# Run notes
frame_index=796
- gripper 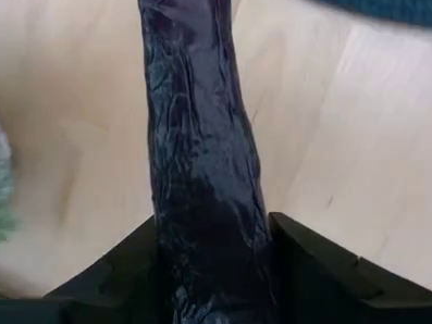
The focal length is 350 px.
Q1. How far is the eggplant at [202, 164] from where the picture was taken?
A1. 8.3 cm

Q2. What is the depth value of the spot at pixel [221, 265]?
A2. 8.0 cm

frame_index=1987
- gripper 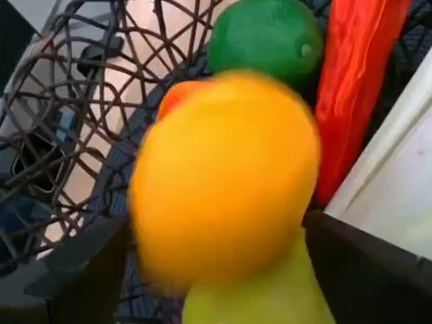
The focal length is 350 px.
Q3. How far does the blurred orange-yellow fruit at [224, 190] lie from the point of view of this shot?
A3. 9.6 cm

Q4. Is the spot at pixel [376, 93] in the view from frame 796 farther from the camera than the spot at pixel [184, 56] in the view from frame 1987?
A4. No

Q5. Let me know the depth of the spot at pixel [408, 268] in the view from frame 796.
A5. 16.2 cm

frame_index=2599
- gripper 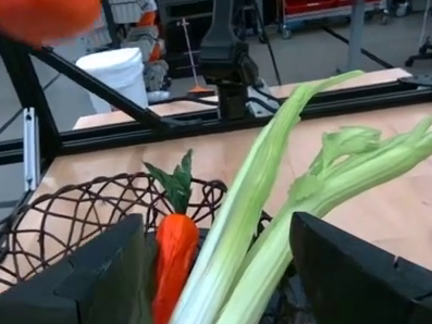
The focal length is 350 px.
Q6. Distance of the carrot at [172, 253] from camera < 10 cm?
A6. No

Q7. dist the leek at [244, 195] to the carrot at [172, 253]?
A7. 9.6 cm

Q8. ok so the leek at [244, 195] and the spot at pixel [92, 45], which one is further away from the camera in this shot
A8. The spot at pixel [92, 45]

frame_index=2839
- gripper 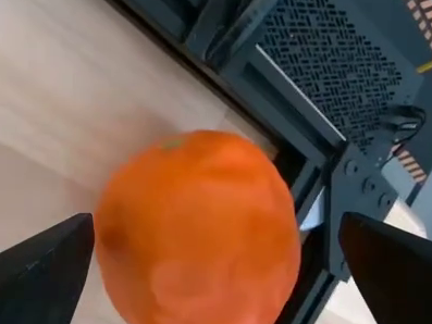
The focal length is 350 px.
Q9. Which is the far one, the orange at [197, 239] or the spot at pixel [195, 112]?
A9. The spot at pixel [195, 112]

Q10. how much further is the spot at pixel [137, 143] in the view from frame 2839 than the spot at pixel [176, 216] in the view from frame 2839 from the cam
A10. 3.9 cm

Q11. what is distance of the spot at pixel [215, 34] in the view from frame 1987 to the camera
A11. 22.9 cm

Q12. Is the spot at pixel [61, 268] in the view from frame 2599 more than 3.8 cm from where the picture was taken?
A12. Yes

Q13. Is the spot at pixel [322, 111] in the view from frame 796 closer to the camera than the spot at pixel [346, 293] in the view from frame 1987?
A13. No

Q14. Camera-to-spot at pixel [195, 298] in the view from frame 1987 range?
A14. 11.8 cm

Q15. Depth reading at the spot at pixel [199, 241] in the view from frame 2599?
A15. 34.1 cm

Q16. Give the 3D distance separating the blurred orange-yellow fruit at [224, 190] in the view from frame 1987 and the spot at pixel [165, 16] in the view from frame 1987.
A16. 30.5 cm

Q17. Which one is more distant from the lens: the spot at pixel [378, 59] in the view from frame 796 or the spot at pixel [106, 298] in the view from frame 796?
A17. The spot at pixel [378, 59] in the view from frame 796

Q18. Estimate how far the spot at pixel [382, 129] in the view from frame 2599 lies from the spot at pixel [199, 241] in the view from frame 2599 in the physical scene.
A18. 39.9 cm

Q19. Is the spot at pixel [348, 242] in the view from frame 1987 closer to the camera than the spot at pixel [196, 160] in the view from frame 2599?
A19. Yes

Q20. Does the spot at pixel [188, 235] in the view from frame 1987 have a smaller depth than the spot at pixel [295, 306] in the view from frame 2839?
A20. Yes

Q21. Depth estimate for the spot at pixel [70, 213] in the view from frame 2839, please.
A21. 13.5 cm

